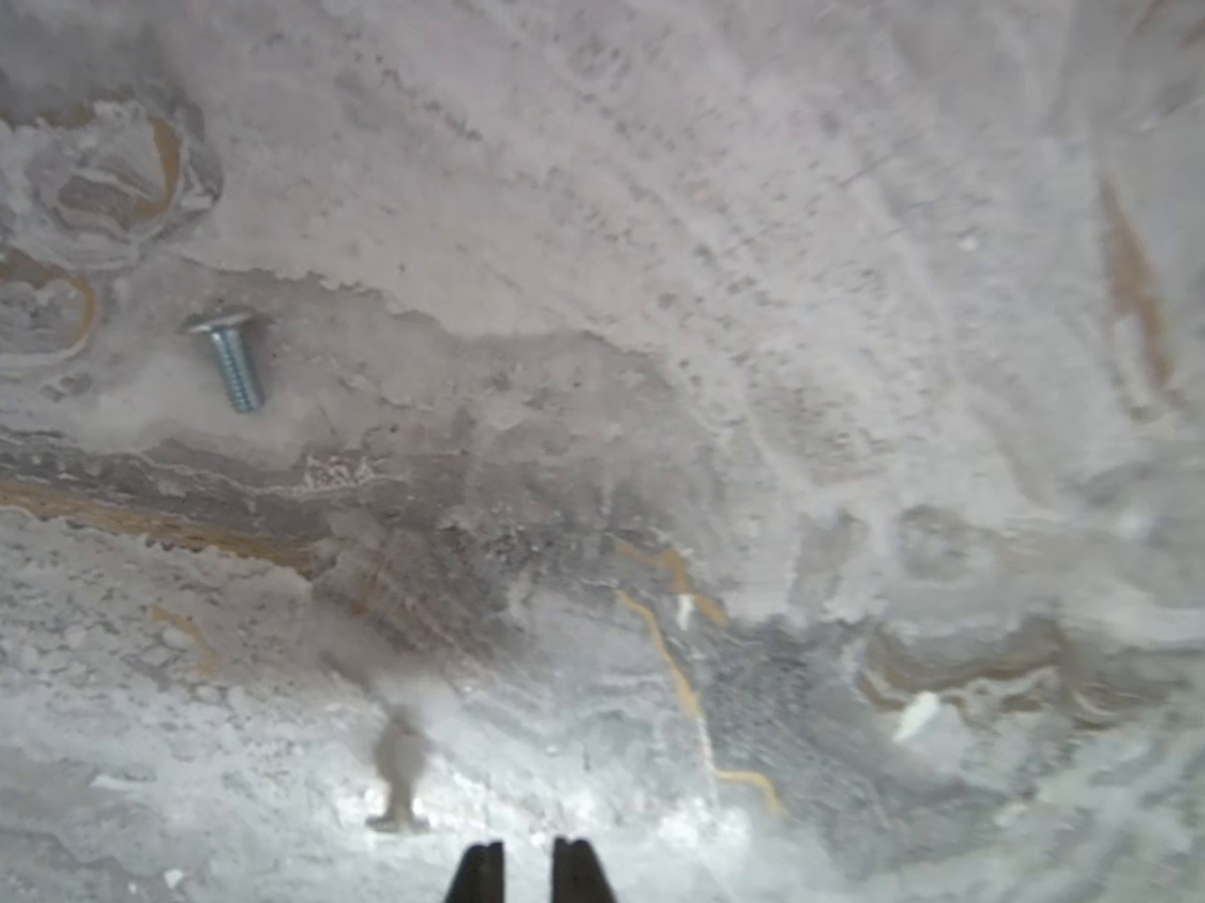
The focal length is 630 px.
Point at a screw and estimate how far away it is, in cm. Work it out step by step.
Position in the image: (221, 330)
Endpoints: (215, 317), (232, 405)
Apparent size = sqrt((232 - 215)**2 + (405 - 317)**2) = 90 px
True size ~ 1.4 cm
Distance = focal length * true size / apparent size = 630 * 1.4 / 90 = 9.8 cm
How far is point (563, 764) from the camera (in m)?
0.130
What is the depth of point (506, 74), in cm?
10.7
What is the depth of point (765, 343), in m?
0.121
